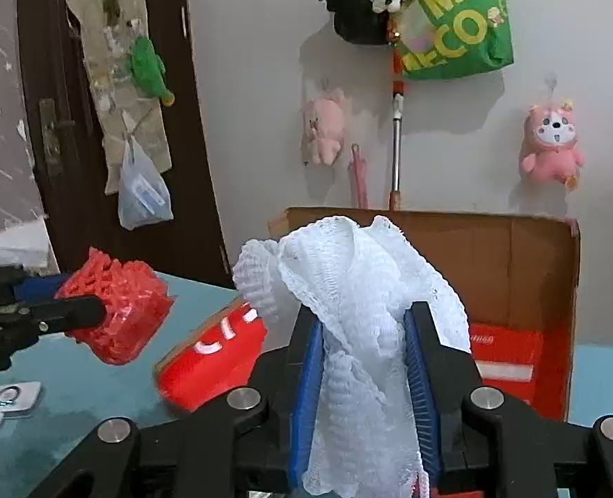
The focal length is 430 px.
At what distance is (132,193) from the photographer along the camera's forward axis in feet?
4.716

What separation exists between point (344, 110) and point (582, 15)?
33.28 inches

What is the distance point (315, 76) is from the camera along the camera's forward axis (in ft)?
4.744

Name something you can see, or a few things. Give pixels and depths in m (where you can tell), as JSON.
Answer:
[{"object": "red sponge", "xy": [115, 312], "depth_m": 0.228}, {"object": "white mesh bath puff", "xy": [358, 312]}, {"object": "box", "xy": [518, 263], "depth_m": 0.416}, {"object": "white charger", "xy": [10, 399]}]

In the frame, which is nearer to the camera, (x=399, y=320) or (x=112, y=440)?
(x=112, y=440)

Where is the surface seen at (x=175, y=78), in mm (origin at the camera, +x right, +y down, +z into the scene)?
(-572, -702, 1661)

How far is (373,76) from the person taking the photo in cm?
132.9

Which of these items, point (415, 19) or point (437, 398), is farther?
point (415, 19)

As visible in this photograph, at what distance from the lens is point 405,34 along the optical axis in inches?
40.89

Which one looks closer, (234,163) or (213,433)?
(213,433)

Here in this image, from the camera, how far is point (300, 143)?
1.593 meters

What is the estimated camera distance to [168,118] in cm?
166.5

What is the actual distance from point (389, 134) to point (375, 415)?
4.466ft

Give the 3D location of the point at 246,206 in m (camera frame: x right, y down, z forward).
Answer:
(-0.266, -0.184, 1.882)

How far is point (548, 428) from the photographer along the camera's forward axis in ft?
0.232

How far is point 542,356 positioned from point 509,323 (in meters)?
0.063

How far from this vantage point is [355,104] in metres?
1.402

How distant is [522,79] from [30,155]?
1.553m
